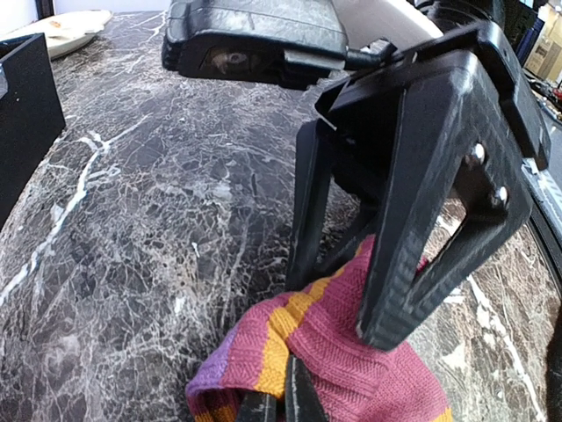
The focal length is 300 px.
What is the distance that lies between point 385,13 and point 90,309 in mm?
160

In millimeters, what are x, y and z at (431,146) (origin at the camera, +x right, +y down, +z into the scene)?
(38, -16, 64)

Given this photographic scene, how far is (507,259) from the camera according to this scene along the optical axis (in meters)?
0.16

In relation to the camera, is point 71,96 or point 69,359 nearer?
point 69,359

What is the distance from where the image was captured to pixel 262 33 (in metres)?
0.07

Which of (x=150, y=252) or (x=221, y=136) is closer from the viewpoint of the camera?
(x=150, y=252)

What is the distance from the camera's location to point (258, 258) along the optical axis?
140mm

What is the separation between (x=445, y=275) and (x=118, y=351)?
12.0 cm

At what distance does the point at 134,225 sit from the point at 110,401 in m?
0.09

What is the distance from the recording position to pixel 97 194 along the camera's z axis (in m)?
0.15

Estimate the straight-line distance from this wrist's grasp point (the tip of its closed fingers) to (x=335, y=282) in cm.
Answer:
3.6

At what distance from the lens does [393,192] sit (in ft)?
0.24

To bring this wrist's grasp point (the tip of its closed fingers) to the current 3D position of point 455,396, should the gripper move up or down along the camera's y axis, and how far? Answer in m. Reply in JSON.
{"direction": "down", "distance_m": 0.032}

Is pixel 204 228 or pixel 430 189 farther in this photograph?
pixel 204 228

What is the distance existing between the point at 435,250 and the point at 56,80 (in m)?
0.36

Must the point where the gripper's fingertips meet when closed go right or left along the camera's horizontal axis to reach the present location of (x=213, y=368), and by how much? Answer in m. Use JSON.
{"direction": "left", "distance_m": 0.020}

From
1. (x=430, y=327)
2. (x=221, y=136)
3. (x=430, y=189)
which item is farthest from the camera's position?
(x=221, y=136)

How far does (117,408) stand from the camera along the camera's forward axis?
0.282 ft

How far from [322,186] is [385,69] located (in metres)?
0.05

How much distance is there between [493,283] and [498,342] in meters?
0.04

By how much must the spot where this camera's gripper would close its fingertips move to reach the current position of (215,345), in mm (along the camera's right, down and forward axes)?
(-26, -1, 18)

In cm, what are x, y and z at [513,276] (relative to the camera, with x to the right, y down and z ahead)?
(16.1, 4.3, 15.5)

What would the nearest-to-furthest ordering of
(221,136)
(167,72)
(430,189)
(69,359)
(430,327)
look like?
(430,189)
(69,359)
(430,327)
(221,136)
(167,72)

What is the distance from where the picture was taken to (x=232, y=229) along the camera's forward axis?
0.15m

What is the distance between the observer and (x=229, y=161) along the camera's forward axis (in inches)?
7.16

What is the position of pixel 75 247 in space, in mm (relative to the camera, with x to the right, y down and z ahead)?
(-98, 17, 126)

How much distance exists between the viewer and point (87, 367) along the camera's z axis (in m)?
0.09
